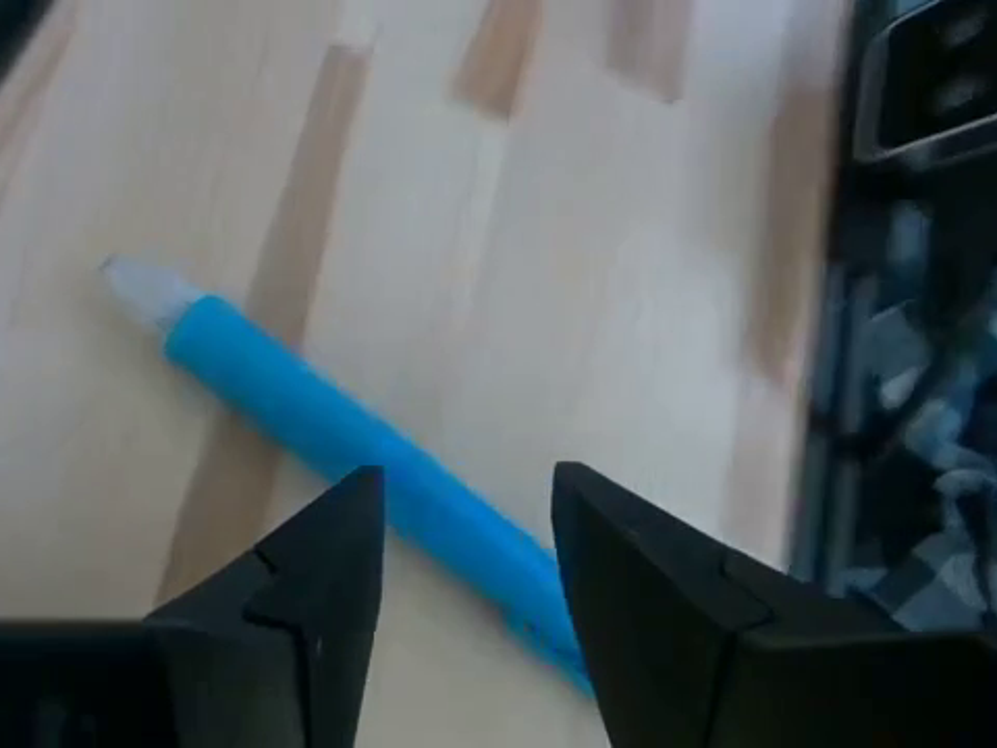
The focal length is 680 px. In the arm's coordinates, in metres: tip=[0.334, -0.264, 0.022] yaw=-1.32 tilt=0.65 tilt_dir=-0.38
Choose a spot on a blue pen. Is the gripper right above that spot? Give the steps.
Blue pen: pixel (325, 416)
Spot straight below the gripper: (427, 498)
Offset right in the picture ≈ -0.020 m
Offset up in the picture ≈ 0.014 m
Picture right, in the arm's axes = (cos(yaw), sin(yaw)) = (cos(-1.32), sin(-1.32)) = (0.248, -0.969)
Picture up, in the arm's axes = (-sin(yaw), cos(yaw)) = (0.969, 0.248)
Move = offset right × picture right + offset up × picture up = -0.020 × (0.248, -0.969) + 0.014 × (0.969, 0.248) = (0.009, 0.023) m
Goal = tip + move = (0.334, -0.264) + (0.009, 0.023) = (0.343, -0.241) m
Length of the move = √(0.009² + 0.023²) = 0.025 m
Lined up (within 0.02 m)? 0.025 ≥ 0.02, so no
